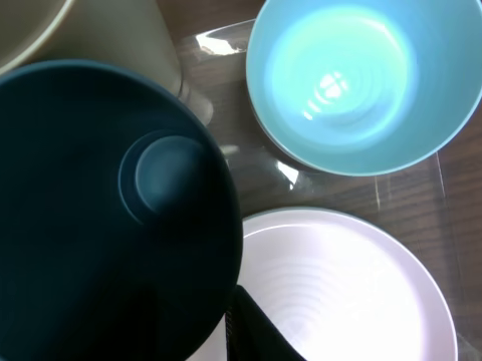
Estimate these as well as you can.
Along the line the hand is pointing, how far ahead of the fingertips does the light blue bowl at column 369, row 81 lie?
14.8 centimetres
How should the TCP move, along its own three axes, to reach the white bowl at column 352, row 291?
Right 11.3 centimetres, down 9.7 centimetres, forward 10.0 centimetres
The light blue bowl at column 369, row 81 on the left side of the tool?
No
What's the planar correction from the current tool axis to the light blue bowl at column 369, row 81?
Right 11.5 centimetres, up 3.8 centimetres
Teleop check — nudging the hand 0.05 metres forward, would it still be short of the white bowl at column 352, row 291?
Yes
